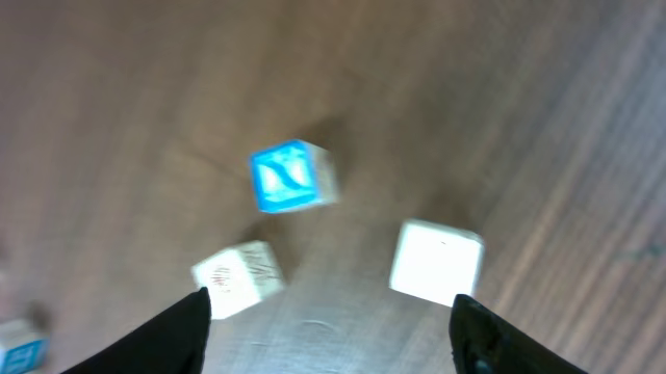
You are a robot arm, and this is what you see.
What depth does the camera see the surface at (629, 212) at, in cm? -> 14.1 centimeters
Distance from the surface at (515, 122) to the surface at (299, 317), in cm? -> 15.3 centimeters
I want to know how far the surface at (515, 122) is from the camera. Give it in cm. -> 15.8 centimeters
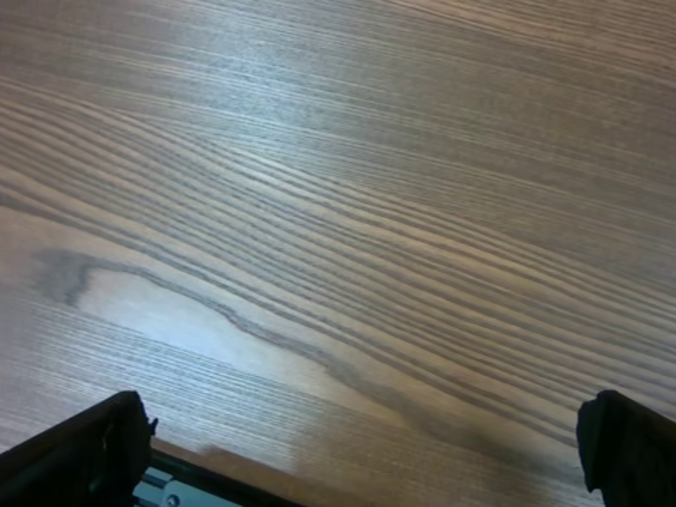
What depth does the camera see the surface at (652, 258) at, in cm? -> 27.6 centimeters
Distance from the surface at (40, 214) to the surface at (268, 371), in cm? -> 20.9 centimeters
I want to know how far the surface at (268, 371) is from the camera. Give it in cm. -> 33.2 centimeters
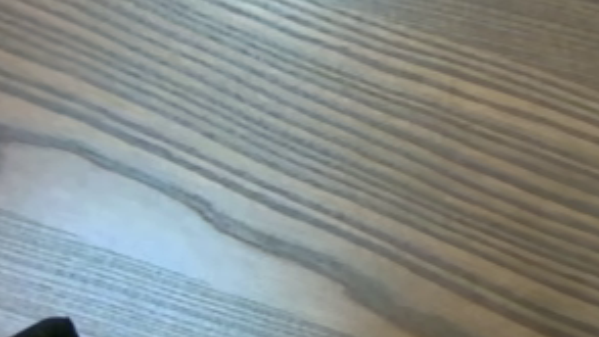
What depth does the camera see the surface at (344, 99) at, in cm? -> 31.8 centimeters
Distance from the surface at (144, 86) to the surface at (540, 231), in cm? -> 20.6 centimeters
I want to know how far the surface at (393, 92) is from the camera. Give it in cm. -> 31.1 centimeters
